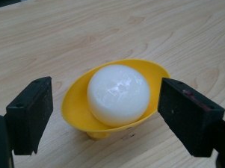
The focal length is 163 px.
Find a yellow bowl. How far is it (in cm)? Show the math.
Position in the image: (77, 108)
Edges: (63, 117), (169, 75)
Size in pixels = sqrt((169 - 63)**2 + (117 - 75)**2) = 114 px
Real size ~ 12.7 cm
Distance = focal length * real size / size in pixels = 163 * 12.7 / 114 = 18.2 cm
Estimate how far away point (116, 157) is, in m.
0.186
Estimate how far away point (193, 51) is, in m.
0.282
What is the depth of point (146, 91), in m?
0.164
